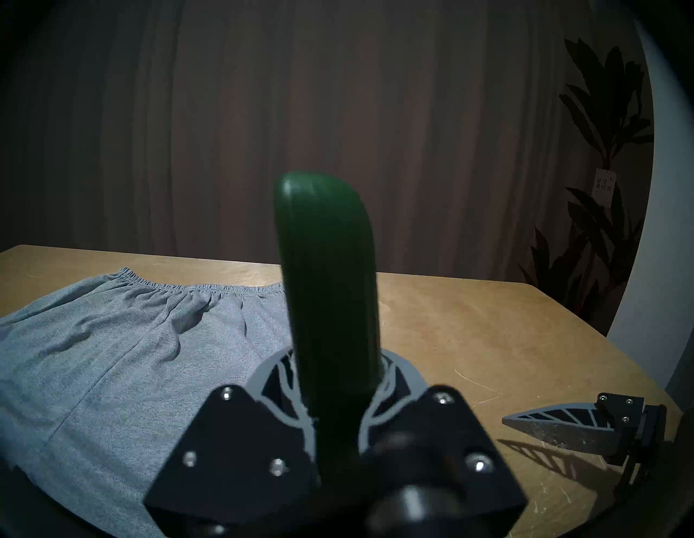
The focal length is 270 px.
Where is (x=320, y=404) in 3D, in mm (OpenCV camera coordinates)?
(-7, 44, 82)

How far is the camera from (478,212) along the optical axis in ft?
3.428

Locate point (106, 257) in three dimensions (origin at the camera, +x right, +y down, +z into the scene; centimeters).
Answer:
(-44.3, -2.0, 43.4)

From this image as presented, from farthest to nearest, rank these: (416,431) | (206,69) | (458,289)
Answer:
1. (206,69)
2. (458,289)
3. (416,431)

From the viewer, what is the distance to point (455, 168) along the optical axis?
99.1cm

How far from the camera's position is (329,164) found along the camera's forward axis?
1.016 metres

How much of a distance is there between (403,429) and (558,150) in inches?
53.57

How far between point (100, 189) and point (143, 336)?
4.037 feet

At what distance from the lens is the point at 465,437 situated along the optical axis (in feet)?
0.202

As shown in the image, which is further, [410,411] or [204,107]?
[204,107]

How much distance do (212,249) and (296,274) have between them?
3.894 feet

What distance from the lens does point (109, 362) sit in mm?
198

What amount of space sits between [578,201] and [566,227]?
0.556 ft

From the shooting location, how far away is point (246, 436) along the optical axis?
0.204 ft

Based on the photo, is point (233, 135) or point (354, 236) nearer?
point (354, 236)

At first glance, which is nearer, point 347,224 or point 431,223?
point 347,224

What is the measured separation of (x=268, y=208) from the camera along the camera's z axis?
3.519ft

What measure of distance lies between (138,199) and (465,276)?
4.775ft

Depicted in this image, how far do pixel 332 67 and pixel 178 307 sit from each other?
1006mm

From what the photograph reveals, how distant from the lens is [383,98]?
0.920m

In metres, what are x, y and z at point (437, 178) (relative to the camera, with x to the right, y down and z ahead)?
(0.372, -0.352, 1.008)

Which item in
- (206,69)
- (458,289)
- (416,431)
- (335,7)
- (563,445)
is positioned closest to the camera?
(416,431)

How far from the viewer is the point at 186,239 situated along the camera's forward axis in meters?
1.093
